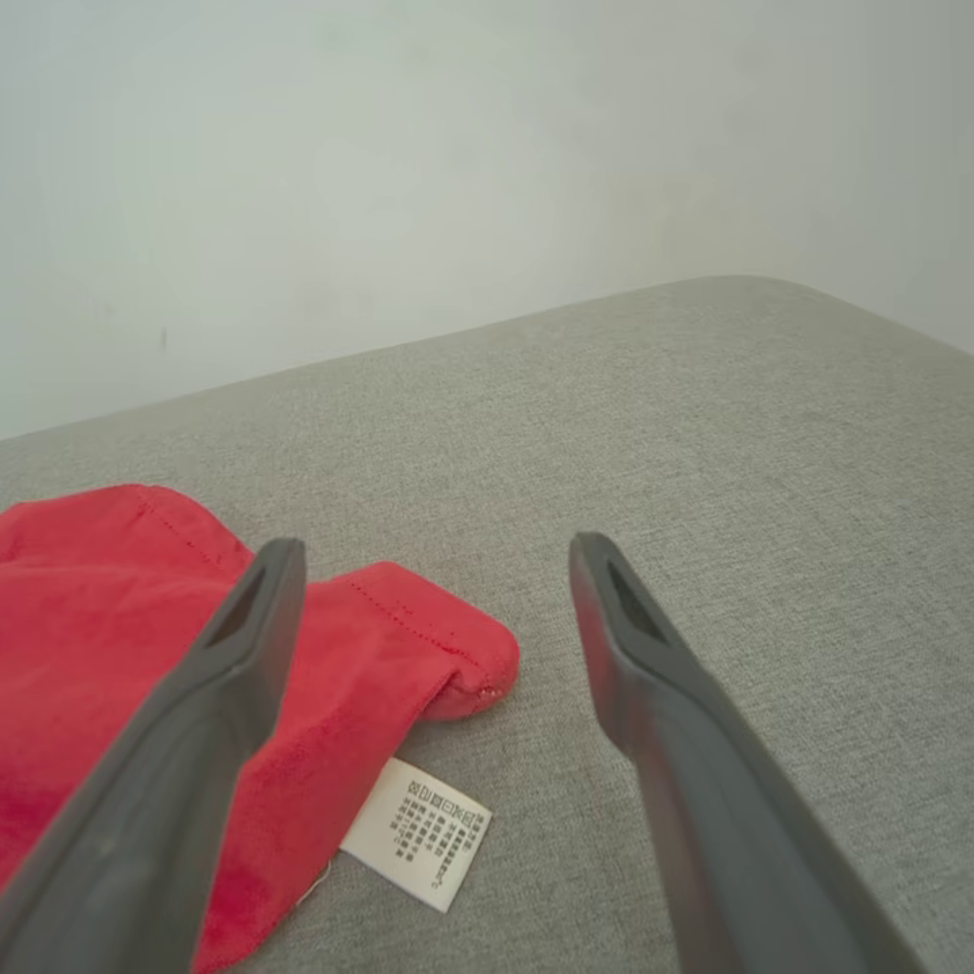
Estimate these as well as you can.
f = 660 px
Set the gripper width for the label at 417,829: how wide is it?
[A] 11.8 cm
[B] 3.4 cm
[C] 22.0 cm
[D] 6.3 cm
[B] 3.4 cm
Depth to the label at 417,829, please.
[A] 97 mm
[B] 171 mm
[B] 171 mm
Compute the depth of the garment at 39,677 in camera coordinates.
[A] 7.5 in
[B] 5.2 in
[A] 7.5 in
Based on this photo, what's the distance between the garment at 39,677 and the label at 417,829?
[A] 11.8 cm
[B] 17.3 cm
[A] 11.8 cm
